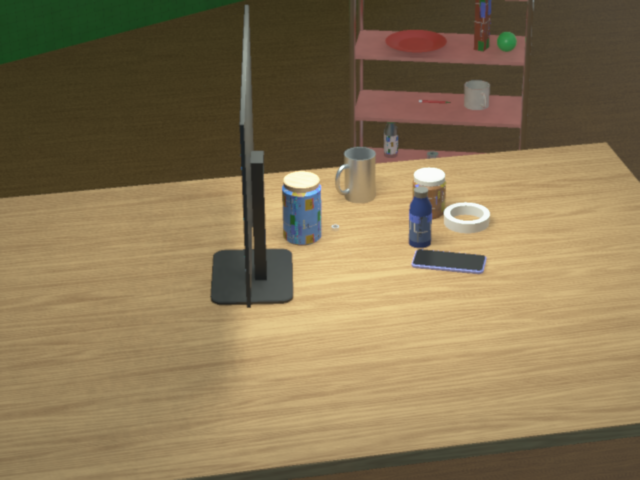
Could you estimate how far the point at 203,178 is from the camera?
214.31 inches

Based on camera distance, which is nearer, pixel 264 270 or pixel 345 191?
pixel 264 270

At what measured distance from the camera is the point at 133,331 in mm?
3078

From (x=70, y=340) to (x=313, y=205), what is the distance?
61.6cm

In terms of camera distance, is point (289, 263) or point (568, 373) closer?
point (568, 373)

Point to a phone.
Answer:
[449, 261]

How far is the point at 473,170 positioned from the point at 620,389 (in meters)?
0.945

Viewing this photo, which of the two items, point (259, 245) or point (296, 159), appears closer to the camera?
point (259, 245)

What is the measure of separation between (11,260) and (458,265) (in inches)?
37.55

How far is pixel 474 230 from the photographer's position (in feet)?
11.215

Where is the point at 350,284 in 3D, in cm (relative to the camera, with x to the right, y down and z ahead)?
(6.3, 9.2, 323.0)

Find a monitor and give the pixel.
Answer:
(267, 261)

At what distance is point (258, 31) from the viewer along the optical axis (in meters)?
6.688

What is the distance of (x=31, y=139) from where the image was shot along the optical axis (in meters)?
5.744

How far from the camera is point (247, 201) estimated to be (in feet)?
9.384

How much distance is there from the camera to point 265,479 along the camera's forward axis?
8.826ft

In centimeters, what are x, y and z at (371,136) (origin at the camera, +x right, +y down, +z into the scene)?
(19.0, -38.1, 573.4)

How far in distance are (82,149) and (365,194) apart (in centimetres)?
234.3

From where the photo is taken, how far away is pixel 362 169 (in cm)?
350.9
